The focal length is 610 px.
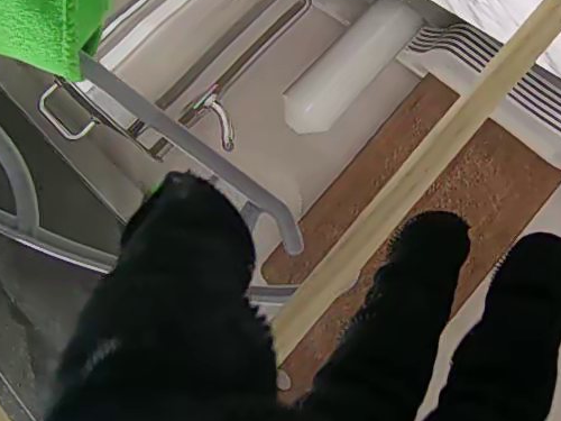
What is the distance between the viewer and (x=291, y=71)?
24.10 inches

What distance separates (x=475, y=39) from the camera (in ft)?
1.745

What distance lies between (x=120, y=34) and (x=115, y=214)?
219 millimetres

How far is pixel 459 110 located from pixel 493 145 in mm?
278

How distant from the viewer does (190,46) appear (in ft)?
2.211

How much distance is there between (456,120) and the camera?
0.835 feet

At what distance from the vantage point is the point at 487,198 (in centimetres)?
50.5

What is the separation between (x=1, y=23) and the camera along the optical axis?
0.297 m

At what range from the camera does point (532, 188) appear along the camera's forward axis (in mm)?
491

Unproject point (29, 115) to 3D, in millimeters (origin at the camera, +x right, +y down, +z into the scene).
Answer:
(-256, -103, 723)

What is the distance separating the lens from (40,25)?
289 mm

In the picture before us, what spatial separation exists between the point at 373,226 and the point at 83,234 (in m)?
0.444

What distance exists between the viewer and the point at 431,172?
10.11 inches

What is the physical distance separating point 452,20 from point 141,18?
352mm

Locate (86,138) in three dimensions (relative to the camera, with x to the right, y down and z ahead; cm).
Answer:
(-18.8, -7.4, 67.9)

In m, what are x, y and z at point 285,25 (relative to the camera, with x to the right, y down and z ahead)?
(0.007, -0.190, 0.635)
